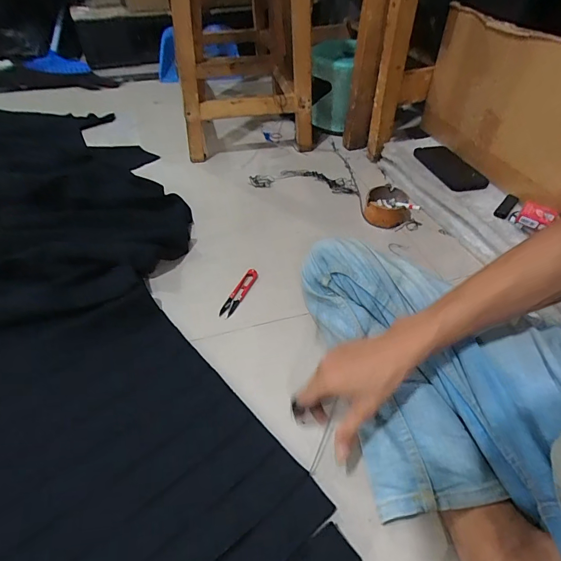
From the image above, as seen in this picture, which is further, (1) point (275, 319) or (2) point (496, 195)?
(2) point (496, 195)

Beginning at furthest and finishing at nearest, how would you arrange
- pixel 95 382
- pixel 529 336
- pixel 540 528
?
pixel 95 382
pixel 529 336
pixel 540 528

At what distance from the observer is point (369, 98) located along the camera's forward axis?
0.88 metres

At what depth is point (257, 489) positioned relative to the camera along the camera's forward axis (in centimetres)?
42.8

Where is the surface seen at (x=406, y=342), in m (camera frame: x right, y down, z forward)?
(0.130, 0.064, 0.392)

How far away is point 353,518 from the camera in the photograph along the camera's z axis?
409 millimetres

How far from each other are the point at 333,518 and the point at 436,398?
17.3cm

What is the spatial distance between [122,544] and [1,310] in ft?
1.30

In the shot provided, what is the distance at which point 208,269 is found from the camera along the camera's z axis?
2.247ft

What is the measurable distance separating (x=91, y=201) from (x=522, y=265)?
0.71 metres

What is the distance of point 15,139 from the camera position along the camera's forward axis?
931 mm

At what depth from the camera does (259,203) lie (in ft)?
2.71

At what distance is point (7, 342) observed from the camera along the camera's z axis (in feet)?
1.84

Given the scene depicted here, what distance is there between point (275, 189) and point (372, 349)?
0.54m

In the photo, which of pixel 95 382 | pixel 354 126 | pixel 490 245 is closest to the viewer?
pixel 95 382

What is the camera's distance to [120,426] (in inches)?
19.40

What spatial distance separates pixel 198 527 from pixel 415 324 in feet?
1.03

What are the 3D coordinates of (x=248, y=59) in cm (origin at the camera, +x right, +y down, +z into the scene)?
(-9.4, -65.3, 112.5)

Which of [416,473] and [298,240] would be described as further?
[298,240]

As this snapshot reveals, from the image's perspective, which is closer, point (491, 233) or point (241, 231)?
point (491, 233)

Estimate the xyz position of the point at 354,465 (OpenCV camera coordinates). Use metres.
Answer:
(0.087, 0.218, 0.448)

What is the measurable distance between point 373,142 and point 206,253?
483 millimetres

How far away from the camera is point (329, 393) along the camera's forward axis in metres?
0.42
